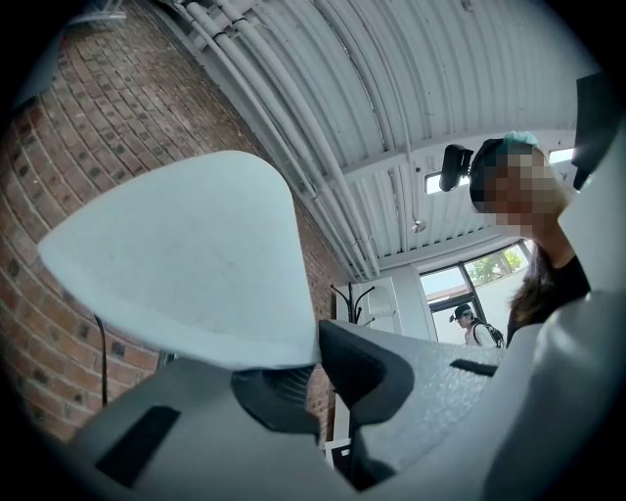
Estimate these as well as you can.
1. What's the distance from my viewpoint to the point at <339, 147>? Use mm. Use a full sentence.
In this image, the depth of the point at <339, 147> is roughly 1298 millimeters.
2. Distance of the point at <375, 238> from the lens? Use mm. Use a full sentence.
The point at <375, 238> is at a depth of 2252 millimeters.
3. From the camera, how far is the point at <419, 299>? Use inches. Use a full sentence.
The point at <419, 299> is at a depth of 77.8 inches.
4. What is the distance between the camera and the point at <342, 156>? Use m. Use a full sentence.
Measured from the camera, the point at <342, 156> is 1.364 meters away.
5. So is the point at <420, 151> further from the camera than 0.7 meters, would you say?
Yes
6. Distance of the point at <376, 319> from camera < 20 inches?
No
